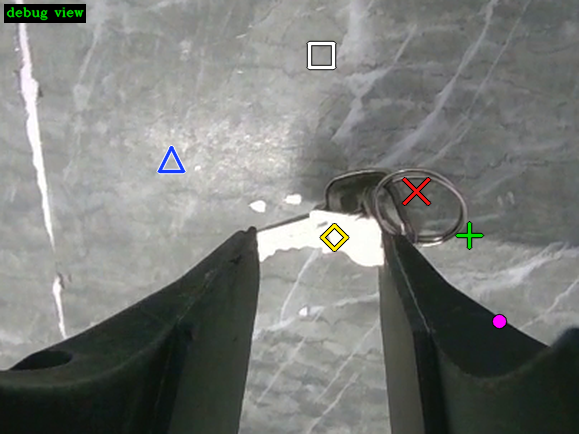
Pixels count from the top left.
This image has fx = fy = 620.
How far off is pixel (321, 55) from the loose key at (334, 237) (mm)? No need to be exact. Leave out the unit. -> 50
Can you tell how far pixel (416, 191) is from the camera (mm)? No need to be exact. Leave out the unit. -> 155
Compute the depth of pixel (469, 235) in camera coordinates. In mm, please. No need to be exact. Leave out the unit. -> 156
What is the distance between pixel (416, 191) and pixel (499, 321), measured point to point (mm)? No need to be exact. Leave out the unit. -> 72
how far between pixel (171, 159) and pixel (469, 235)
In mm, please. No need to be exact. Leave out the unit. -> 83
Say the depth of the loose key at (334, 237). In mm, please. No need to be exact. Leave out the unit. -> 169
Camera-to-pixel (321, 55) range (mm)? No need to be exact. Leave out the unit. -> 145
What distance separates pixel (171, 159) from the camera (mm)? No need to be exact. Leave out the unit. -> 174
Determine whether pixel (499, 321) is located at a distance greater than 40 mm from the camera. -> yes
